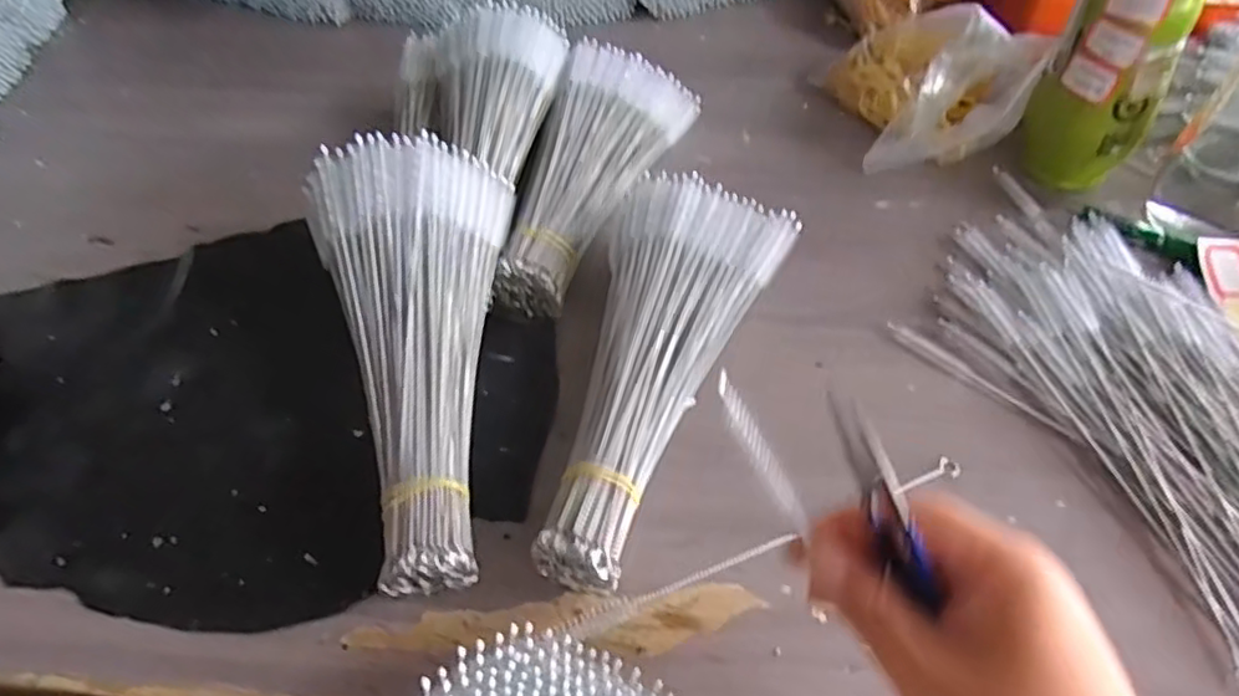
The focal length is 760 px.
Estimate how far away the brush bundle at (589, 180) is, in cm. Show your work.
Edge pixels: (640, 54), (541, 317)
Physical span ≈ 20.5 cm
Span in pixels = √((640 − 541)² + (317 − 54)²) = 281 px
Depth = focal length × physical span / span in pixels = 760 × 20.5 / 281 = 55.4 cm
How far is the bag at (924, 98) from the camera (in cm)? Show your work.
Edge pixels: (873, 126), (1053, 38)
Physical span ≈ 15.8 cm
Span in pixels = √((1053 − 873)² + (126 − 38)²) = 200 px
Depth = focal length × physical span / span in pixels = 760 × 15.8 / 200 = 60.0 cm
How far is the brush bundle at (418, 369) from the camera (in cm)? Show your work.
Edge pixels: (381, 133), (469, 586)
Physical span ≈ 25.4 cm
Span in pixels = √((469 − 381)² + (586 − 133)²) = 461 px
Depth = focal length × physical span / span in pixels = 760 × 25.4 / 461 = 41.9 cm
